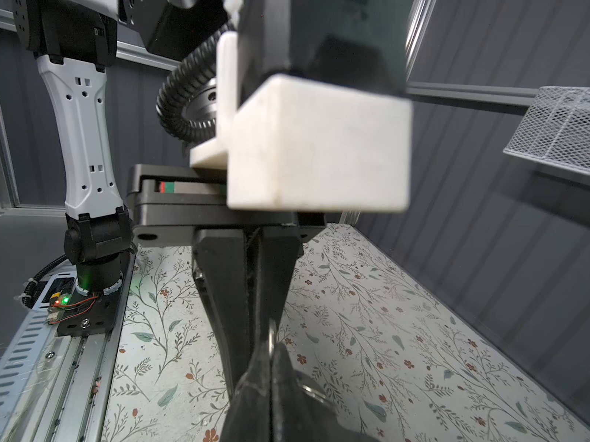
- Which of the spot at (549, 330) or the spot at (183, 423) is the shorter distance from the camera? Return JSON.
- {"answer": "spot at (183, 423)"}
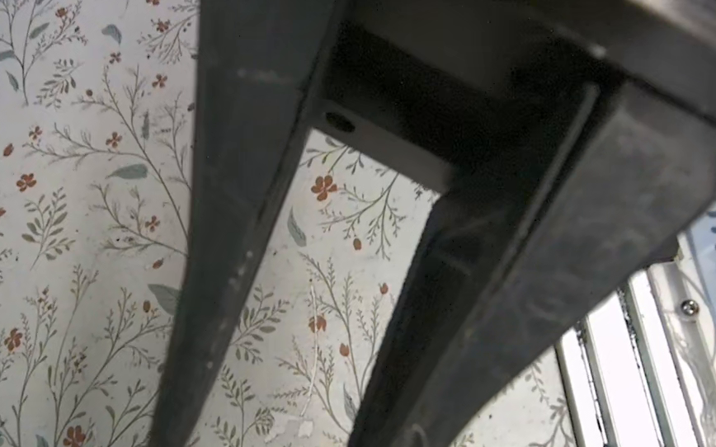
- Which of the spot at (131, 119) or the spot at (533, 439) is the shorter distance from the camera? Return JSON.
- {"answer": "spot at (533, 439)"}
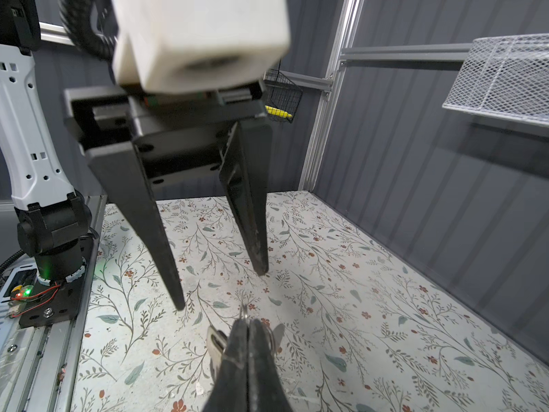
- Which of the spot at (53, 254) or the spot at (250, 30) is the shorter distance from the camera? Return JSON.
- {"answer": "spot at (250, 30)"}
